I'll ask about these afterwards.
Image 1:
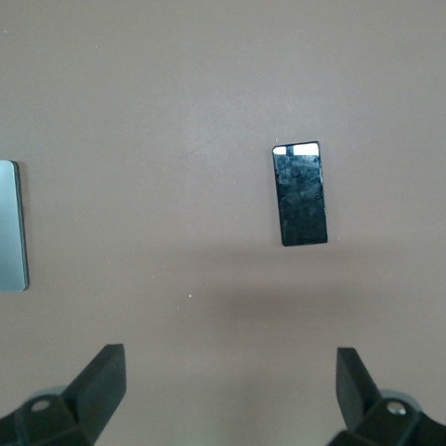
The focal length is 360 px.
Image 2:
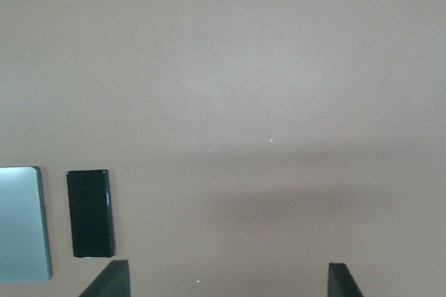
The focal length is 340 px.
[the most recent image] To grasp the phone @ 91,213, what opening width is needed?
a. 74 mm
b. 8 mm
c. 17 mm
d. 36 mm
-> a.
